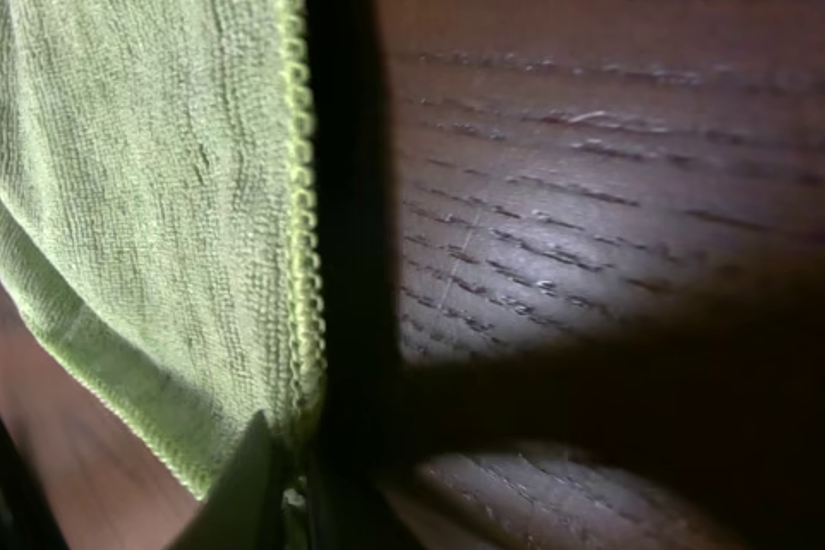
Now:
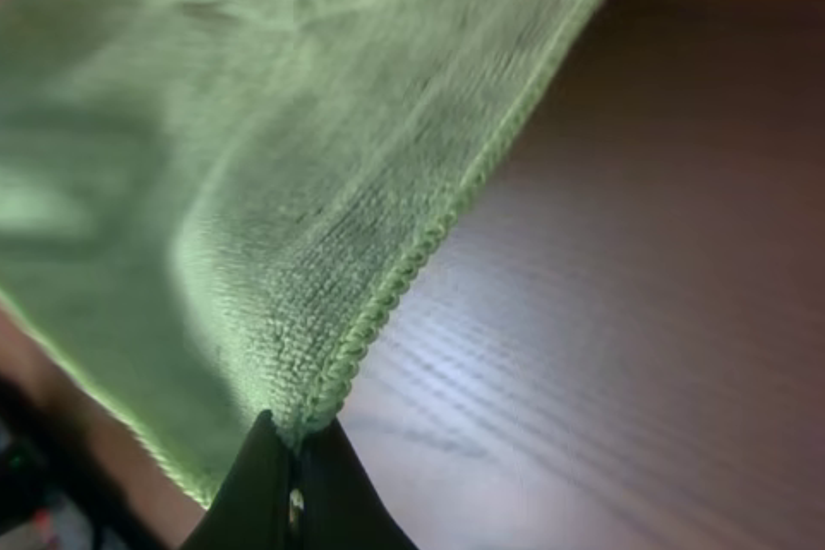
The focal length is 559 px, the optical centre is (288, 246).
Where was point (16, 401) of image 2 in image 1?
[6, 442]
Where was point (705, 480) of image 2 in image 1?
out of view
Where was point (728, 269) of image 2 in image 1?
[644, 495]
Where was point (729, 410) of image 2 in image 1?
out of view
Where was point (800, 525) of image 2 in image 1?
out of view
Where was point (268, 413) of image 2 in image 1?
on the gripper
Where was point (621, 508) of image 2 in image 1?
out of view
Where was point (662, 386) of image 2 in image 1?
out of view
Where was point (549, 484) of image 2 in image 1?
out of view
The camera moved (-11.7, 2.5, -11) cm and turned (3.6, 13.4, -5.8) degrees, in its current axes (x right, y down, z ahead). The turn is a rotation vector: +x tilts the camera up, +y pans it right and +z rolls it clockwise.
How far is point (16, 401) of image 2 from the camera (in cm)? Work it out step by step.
In image 1: (6, 442)
Lens distortion: small
With the camera's turn undone = (6, 442) rotated by (-3.6, -13.4, 5.8) degrees = (-221, 478)
Shift in x = -221 - 16 = -237 px
Pixels from centre = -221 - 288 = -509 px
Depth = (focal length * move right - pixels from centre * move ahead) / shift = (559 * (-11.7) - (-509) * (-11)) / (-237) = (-6540.3 - 5599) / (-237) = -12139.3 / (-237) = 51.2 cm
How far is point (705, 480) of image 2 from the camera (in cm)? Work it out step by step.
In image 1: out of view, so can't triangulate
Depth: about 18.3 cm
